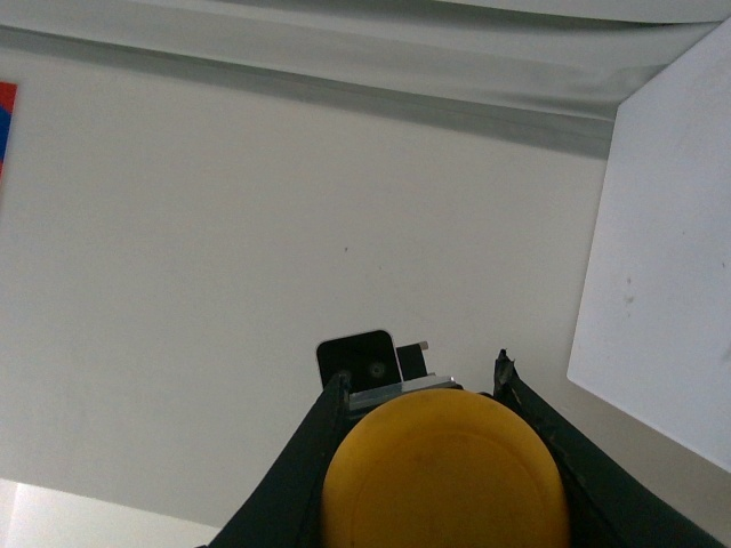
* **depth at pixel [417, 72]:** 0.709 meters
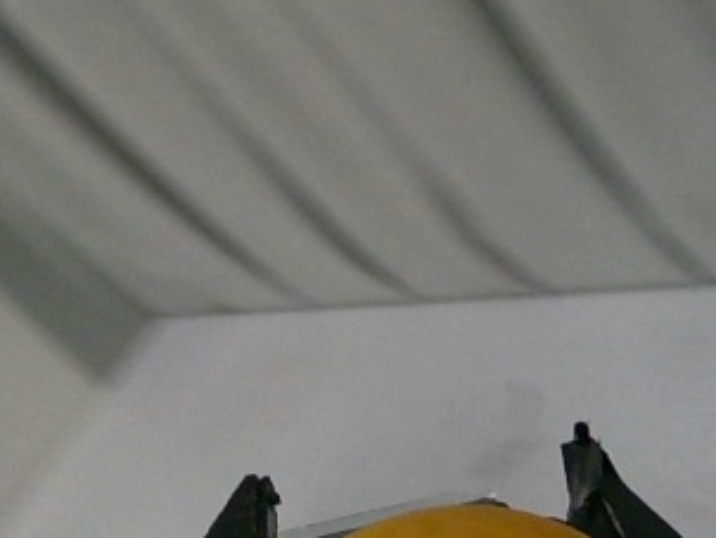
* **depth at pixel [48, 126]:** 0.693 meters
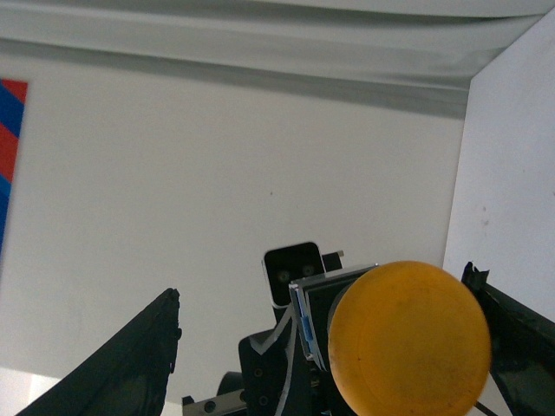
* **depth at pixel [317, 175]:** 0.805 meters
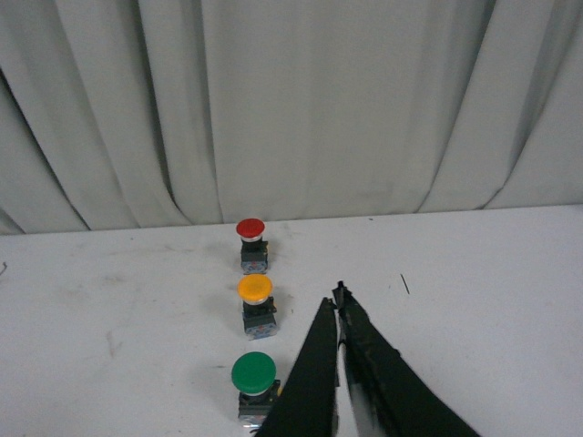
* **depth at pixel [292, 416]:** 0.061 meters
